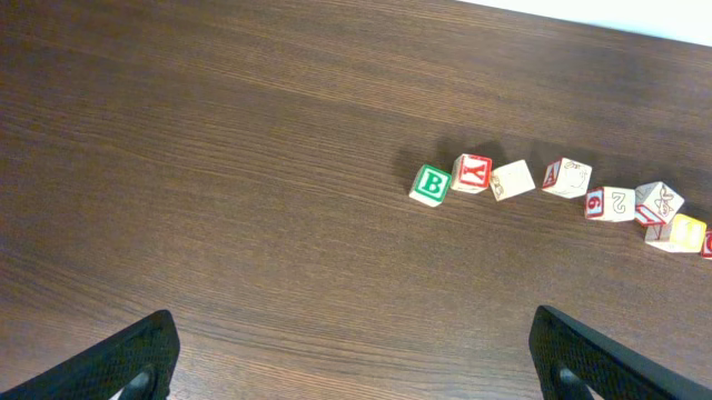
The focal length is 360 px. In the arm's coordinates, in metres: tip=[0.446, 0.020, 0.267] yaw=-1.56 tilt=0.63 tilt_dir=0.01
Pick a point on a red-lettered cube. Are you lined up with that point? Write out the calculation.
Red-lettered cube: pixel (473, 166)
Where the gripper would land if lowered straight down: (354, 281)
Offset right in the image ~ 0.114 m
Offset up in the image ~ 0.113 m
Image right, in the arm's axes = (cos(yaw), sin(yaw)) = (cos(-1.56), sin(-1.56)) = (0.011, -1.000)
Image up, in the arm's axes = (-sin(yaw), cos(yaw)) = (1.000, 0.011)
Move = offset right * image right + offset up * image up = 0.114 * (0.011, -1.000) + 0.113 * (1.000, 0.011) = (0.114, -0.113) m
Goal = tip + move = (0.446, 0.020) + (0.114, -0.113) = (0.560, -0.093) m
Distance to move = sqrt(0.114**2 + (-0.113)**2) = 0.161 m
Lined up (within 0.02 m)? 0.161 >= 0.02, so no
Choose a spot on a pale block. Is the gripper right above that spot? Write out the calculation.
Pale block: pixel (510, 179)
Where the gripper would land if lowered straight down: (354, 281)
Offset right in the image ~ 0.150 m
Offset up in the image ~ 0.100 m
Image right, in the arm's axes = (cos(yaw), sin(yaw)) = (cos(-1.56), sin(-1.56)) = (0.011, -1.000)
Image up, in the arm's axes = (-sin(yaw), cos(yaw)) = (1.000, 0.011)
Move = offset right * image right + offset up * image up = 0.150 * (0.011, -1.000) + 0.100 * (1.000, 0.011) = (0.102, -0.149) m
Goal = tip + move = (0.446, 0.020) + (0.102, -0.149) = (0.548, -0.129) m
Distance to move = sqrt(0.102**2 + (-0.149)**2) = 0.181 m
Lined up (within 0.02 m)? 0.181 >= 0.02, so no
